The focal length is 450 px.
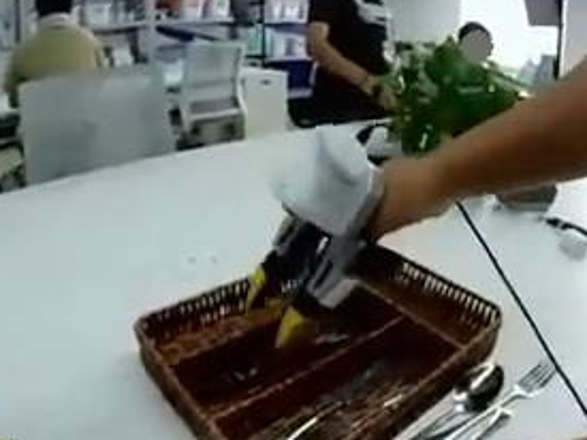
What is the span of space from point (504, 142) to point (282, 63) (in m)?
4.91

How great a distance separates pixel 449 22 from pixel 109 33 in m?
4.20

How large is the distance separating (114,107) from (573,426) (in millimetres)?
1333

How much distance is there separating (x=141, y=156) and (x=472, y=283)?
1049 millimetres

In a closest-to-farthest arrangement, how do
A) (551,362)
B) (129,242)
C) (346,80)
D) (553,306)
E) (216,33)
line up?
(551,362)
(553,306)
(129,242)
(346,80)
(216,33)

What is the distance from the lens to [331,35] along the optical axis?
1.71 m

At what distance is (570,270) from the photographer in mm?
667

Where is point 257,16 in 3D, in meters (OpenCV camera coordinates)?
(-0.385, -2.277, 4.647)

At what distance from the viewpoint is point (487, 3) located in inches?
187.65

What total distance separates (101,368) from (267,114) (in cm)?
295.0

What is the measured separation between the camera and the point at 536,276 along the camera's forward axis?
64.8 centimetres

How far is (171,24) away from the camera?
14.981ft

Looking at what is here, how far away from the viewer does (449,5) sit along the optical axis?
205.05 inches

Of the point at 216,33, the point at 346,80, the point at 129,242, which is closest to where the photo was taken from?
the point at 129,242

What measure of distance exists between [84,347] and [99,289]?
0.12 m

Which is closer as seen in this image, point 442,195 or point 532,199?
point 442,195

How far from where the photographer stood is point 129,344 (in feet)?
1.58

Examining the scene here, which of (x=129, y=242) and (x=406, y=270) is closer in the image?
(x=406, y=270)

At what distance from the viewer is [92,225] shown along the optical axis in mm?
757

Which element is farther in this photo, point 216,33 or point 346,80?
point 216,33

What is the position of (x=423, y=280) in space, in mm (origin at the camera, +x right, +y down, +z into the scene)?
(172, 79, 572)

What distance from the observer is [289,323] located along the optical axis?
1.483 ft

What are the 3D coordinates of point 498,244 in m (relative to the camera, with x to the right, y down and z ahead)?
(0.370, 0.042, 0.752)
